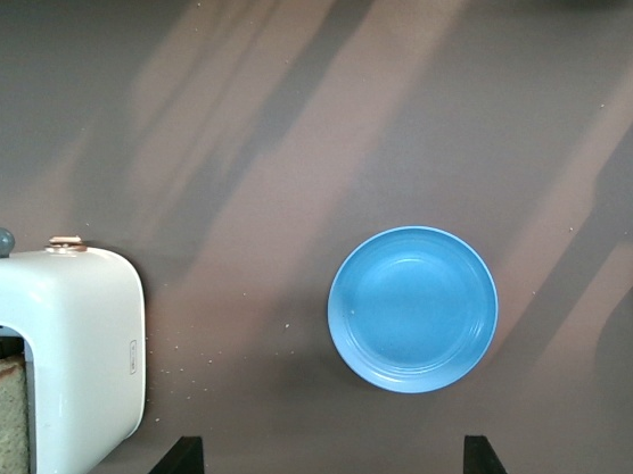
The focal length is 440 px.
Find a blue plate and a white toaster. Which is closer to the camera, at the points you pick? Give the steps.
Blue plate: at (412, 308), depth ≈ 53.5 cm
White toaster: at (64, 375), depth ≈ 37.1 cm
Comparison: 37.1 < 53.5
Answer: white toaster
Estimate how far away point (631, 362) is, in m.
0.562
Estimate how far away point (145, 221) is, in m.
0.511
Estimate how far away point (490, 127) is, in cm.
51.7
